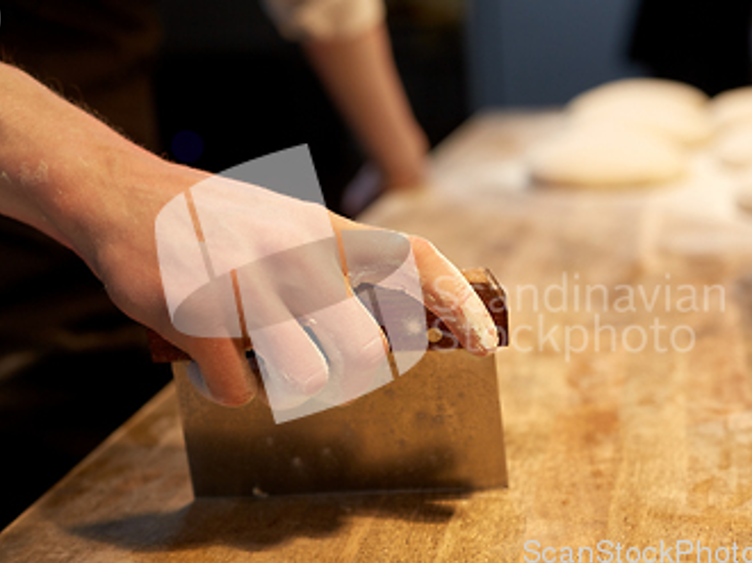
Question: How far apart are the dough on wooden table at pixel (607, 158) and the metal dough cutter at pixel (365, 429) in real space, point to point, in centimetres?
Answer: That's roughly 69.7 cm.

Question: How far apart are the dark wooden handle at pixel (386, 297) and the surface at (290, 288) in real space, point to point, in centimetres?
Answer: That's roughly 4.7 cm.

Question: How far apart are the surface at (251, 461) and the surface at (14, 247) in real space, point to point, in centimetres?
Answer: That's roughly 34.4 cm.

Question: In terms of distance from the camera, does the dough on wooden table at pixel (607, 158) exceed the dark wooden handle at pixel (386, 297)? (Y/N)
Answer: Y

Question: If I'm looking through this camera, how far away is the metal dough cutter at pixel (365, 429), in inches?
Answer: The metal dough cutter at pixel (365, 429) sits about 22.3 in away.

